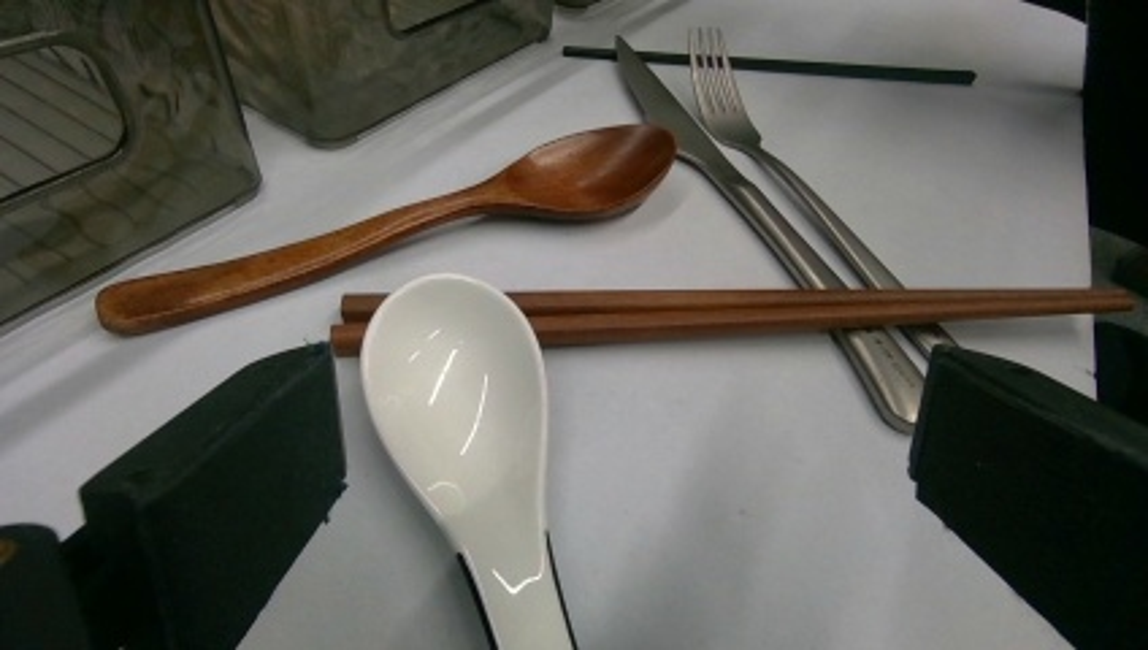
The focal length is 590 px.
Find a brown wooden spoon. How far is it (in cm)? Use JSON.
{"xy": [583, 180], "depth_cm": 20.4}
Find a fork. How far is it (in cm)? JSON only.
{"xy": [726, 123], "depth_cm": 26.1}
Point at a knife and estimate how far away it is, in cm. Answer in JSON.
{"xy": [886, 372], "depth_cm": 17.2}
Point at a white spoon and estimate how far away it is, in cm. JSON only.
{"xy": [453, 356], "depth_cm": 14.5}
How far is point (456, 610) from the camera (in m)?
0.12
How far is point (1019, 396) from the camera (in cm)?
6.7
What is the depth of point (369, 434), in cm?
14.4
